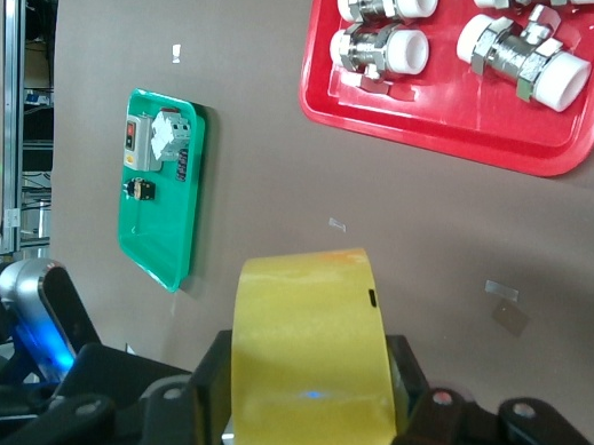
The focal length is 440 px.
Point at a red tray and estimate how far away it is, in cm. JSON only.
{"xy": [449, 110], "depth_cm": 42.9}
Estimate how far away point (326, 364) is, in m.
0.136
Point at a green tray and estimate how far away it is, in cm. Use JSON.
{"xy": [156, 228], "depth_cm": 85.5}
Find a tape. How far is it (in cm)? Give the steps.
Pixel: (311, 381)
Endpoints: (232, 365), (387, 357)
Apparent span = √((387 - 232)² + (365 - 357)²) = 155 px
Real span ≈ 4.8 cm
Distance = focal length · real span / apparent span = 440 · 4.8 / 155 = 13.6 cm
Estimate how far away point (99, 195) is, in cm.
106.3
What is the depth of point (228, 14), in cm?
67.7
